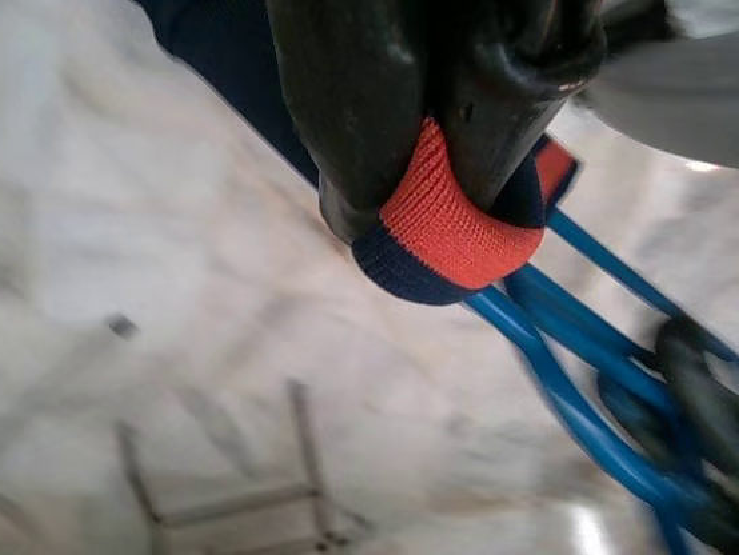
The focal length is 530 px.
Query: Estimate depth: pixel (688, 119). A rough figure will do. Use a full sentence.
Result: The z-distance from the camera to pixel (688, 119) is 360 millimeters.
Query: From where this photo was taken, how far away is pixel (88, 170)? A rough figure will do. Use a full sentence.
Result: From the viewpoint of this photo, pixel (88, 170) is 829 millimeters away.
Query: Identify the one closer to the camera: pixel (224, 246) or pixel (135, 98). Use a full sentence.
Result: Looking at pixel (224, 246) and pixel (135, 98), what sits nearer the lens is pixel (135, 98).
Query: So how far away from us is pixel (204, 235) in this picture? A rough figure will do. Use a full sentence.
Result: The z-distance from the camera to pixel (204, 235) is 904 millimeters.
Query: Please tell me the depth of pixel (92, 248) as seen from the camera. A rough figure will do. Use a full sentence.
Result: The distance between the camera and pixel (92, 248) comes out to 890 millimeters.
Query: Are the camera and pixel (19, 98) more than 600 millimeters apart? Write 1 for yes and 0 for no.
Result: 1
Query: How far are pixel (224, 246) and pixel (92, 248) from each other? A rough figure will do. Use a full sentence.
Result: The distance of pixel (224, 246) from pixel (92, 248) is about 219 millimeters.
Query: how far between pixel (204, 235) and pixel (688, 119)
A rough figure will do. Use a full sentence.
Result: Pixel (688, 119) lies at a distance from pixel (204, 235) of about 738 millimeters.
